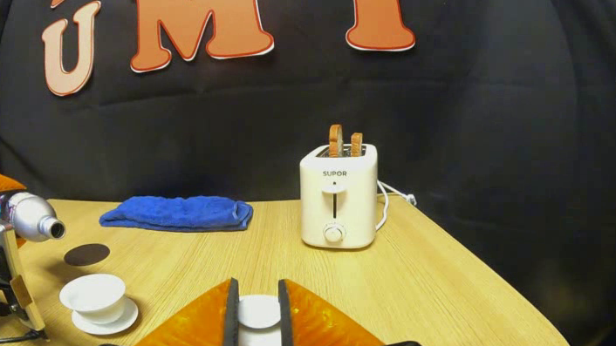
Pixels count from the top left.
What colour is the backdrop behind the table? Black
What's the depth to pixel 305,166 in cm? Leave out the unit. 42.0
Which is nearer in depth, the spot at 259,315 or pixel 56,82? spot at 259,315
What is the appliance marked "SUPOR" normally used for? It is normally used for toasting slices of bread.
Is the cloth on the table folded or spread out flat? Folded
